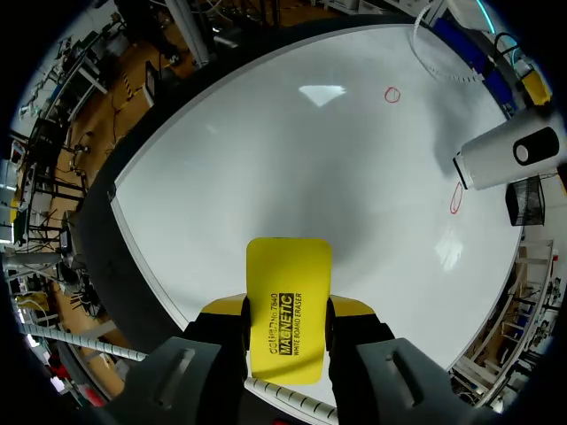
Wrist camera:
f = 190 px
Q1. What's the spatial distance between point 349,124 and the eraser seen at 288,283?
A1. 170 mm

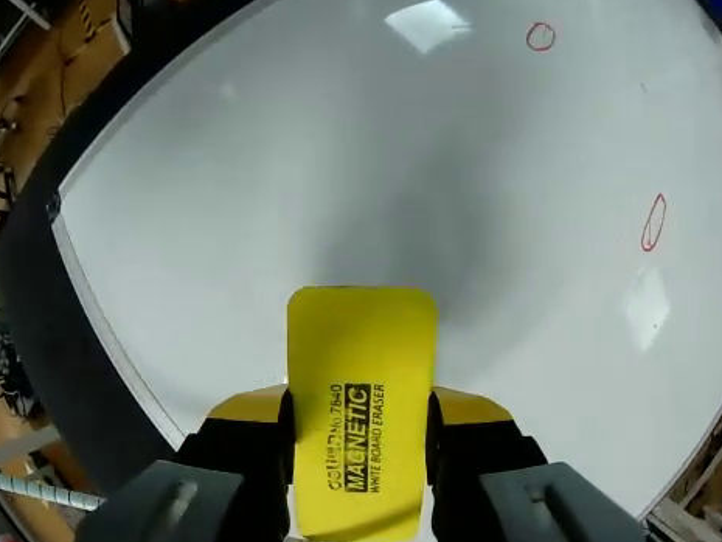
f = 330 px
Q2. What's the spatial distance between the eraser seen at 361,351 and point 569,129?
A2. 190 mm

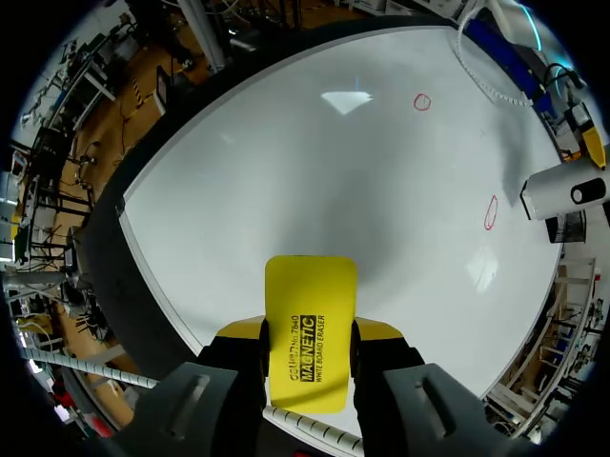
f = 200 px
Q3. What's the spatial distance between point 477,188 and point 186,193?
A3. 322 mm

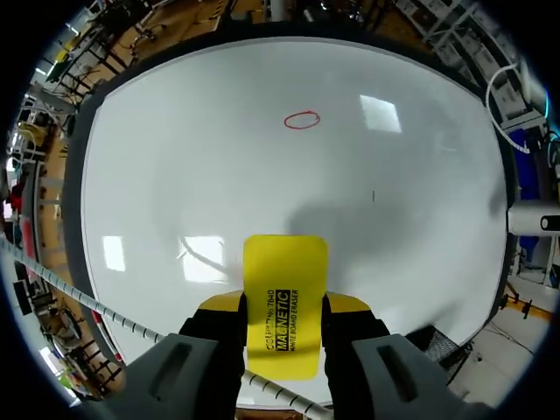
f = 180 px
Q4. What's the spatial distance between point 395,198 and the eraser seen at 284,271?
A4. 156 mm

